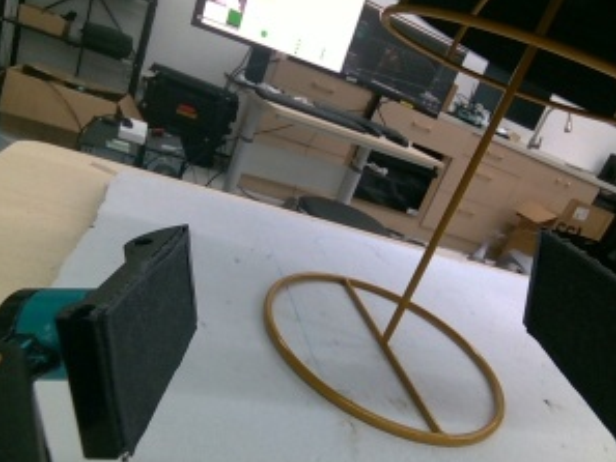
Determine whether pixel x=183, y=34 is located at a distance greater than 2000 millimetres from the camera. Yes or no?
yes
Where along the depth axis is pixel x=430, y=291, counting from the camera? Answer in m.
Roughly 0.421 metres.
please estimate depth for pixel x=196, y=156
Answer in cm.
I'd estimate 275.9 centimetres.
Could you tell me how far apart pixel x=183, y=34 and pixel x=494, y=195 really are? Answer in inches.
My estimate is 93.2 inches.
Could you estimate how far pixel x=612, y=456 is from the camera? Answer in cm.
Close to 26.5 centimetres.
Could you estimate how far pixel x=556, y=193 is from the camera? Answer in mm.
It's roughly 3326 millimetres from the lens.
